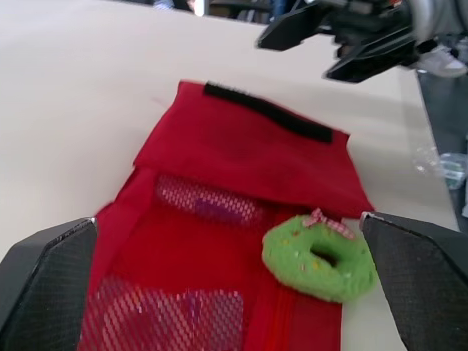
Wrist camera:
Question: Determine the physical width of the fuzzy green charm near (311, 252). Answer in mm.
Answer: 68 mm

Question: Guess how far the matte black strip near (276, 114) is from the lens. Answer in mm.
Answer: 344 mm

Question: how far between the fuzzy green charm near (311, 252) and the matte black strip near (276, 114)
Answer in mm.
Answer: 145 mm

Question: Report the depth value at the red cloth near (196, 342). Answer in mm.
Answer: 213 mm

